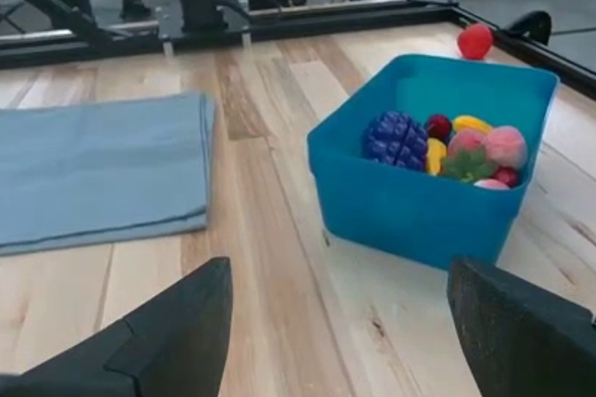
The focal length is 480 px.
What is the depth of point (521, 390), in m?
0.078
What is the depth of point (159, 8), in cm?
70.3
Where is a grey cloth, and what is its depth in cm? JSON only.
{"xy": [43, 174], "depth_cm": 39.4}
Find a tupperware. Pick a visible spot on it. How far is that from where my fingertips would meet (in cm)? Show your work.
Where the fingertips would meet: pixel (341, 271), depth ≈ 10.9 cm
Tupperware: pixel (412, 211), depth ≈ 26.9 cm
Forward = object depth − fingertip depth = 26.9 − 10.9 = 16.0 cm
Right of the fingertips ≈ 5.6 cm
Down from the fingertips ≈ -0.7 cm
Distance = √(forward² + right² + down²) = √(16.0² + 5.6² + (-0.7)²) = 17.0 cm
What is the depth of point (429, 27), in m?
0.707
